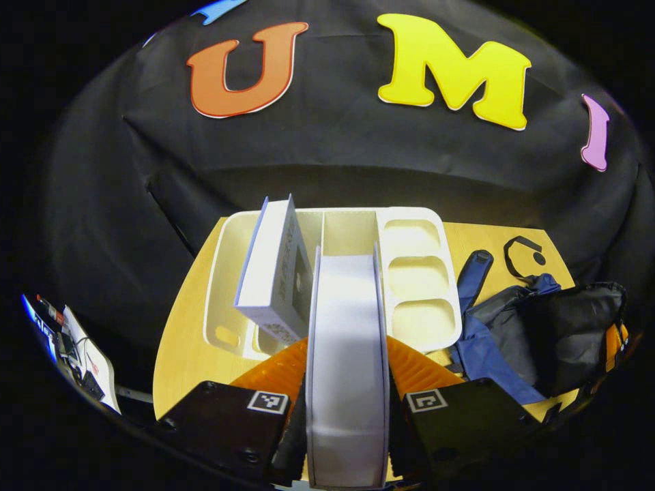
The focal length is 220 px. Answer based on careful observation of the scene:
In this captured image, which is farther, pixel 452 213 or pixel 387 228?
pixel 452 213

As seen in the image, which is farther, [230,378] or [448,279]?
[230,378]

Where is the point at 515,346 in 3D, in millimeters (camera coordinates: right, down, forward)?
(373, 234, 262)

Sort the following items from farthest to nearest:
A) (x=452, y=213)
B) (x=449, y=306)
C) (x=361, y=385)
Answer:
(x=452, y=213), (x=449, y=306), (x=361, y=385)

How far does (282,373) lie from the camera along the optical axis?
0.296 ft

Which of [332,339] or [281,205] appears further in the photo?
[281,205]

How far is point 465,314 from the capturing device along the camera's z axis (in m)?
0.324

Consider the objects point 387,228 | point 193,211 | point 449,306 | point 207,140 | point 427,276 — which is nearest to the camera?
point 449,306

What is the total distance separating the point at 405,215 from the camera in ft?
1.022

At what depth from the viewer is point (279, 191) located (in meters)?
0.526

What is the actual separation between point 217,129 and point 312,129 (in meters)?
0.233

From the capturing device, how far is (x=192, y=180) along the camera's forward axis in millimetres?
523

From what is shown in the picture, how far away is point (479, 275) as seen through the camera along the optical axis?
40.1 cm

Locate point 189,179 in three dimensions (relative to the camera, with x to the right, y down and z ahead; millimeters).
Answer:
(-420, -222, 523)

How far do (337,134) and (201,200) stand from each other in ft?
1.541

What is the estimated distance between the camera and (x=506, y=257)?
441 millimetres

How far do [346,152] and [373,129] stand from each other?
0.081 meters

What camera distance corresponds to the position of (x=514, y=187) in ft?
1.282

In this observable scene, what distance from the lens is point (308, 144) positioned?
0.421 m

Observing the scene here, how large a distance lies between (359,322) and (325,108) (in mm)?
439

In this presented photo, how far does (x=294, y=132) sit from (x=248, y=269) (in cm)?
37.0

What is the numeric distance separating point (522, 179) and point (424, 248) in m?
0.427

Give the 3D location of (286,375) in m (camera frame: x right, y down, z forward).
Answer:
(-0.023, 0.073, 0.088)
